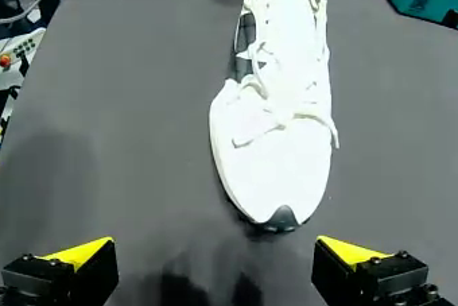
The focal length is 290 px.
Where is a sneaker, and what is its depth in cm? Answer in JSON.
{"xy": [279, 107], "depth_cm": 21.7}
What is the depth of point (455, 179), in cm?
26.3
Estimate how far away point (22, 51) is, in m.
0.622
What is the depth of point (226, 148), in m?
0.229
